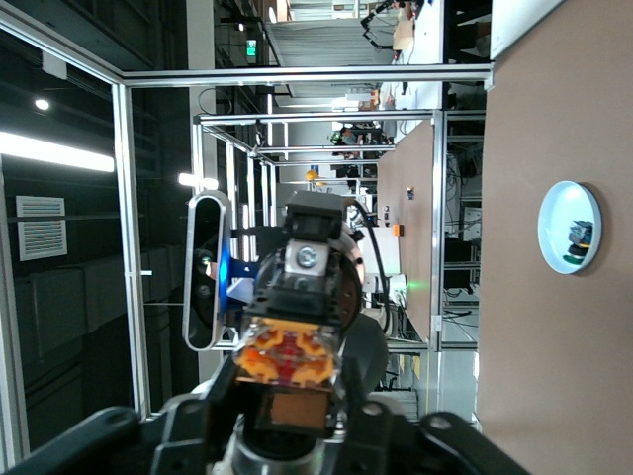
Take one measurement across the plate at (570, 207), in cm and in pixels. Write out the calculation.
Physical size ≈ 17.9 cm
Edges: (570, 181), (570, 273)
Apparent size = 273 - 181 = 92 px
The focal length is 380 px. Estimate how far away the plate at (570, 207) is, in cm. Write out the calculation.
Distance = focal length · physical size / apparent size = 380 · 17.9 / 92 = 73.9 cm
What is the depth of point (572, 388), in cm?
76.0
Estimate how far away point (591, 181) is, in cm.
70.2
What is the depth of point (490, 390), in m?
1.157
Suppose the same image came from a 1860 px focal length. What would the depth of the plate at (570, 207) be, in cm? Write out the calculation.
Distance = focal length · physical size / apparent size = 1860 · 17.9 / 92 = 361.9 cm
